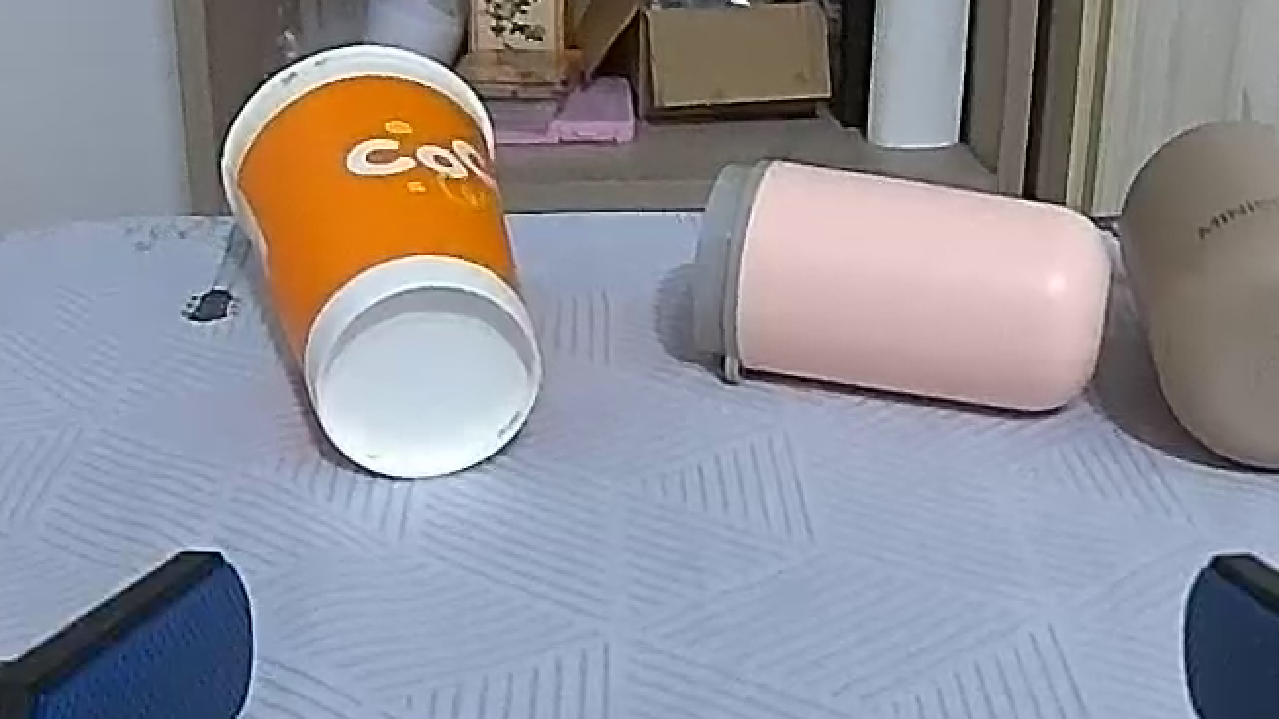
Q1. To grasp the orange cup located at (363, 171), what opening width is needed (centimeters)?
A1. Somewhere near 6.8 cm.

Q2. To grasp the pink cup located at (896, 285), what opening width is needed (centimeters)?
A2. Somewhere near 5.9 cm.

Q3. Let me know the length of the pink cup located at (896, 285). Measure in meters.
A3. 0.115 m.

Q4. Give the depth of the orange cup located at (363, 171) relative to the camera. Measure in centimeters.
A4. 39.5 cm, roughly.

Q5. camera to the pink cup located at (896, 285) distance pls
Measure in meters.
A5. 0.399 m from the camera.

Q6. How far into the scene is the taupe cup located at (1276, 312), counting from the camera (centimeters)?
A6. I'd estimate 35.8 cm.

